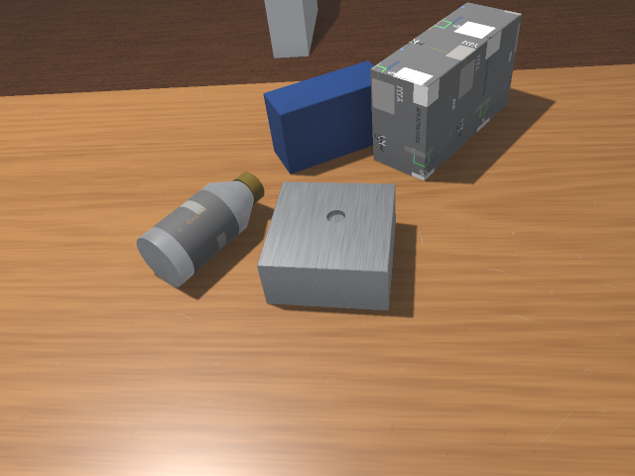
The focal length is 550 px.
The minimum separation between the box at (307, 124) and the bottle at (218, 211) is 5.5 centimeters.
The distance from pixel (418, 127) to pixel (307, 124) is 11.0 centimeters.
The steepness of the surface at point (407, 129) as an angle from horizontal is 90°.
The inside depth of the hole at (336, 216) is 0.5 centimeters.
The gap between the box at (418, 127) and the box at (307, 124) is 0.7 centimeters.
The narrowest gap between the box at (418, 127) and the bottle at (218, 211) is 12.7 centimeters.
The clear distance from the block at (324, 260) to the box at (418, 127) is 6.5 centimeters.
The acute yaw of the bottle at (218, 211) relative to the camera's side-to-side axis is 53°.
